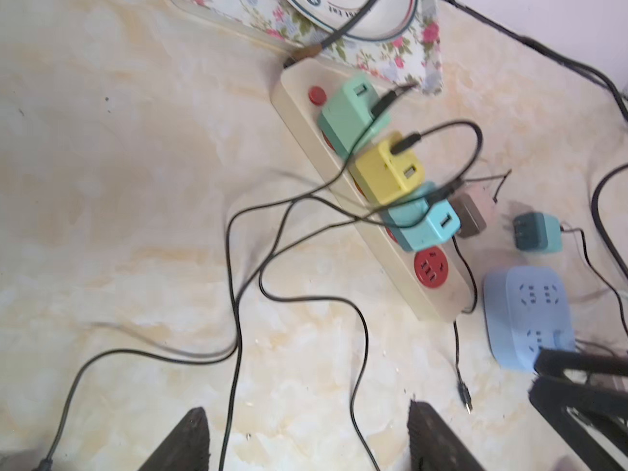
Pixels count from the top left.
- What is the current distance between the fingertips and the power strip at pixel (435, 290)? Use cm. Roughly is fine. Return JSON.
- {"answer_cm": 22}
